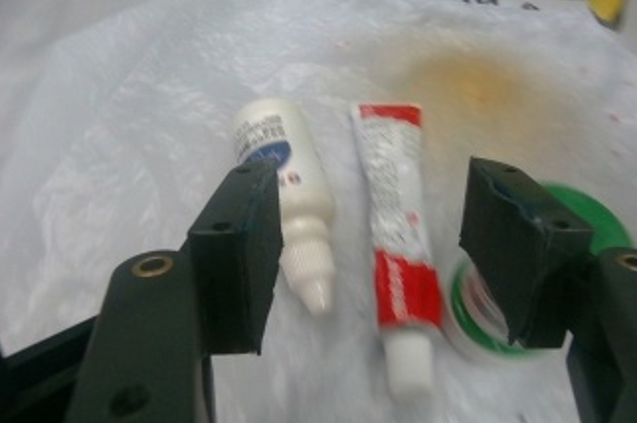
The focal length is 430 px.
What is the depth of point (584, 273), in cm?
8.1
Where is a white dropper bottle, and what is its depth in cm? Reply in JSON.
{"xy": [272, 137], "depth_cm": 16.6}
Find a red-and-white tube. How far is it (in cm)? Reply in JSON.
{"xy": [388, 135], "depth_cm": 18.7}
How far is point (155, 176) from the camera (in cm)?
16.8
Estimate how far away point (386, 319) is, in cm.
13.6
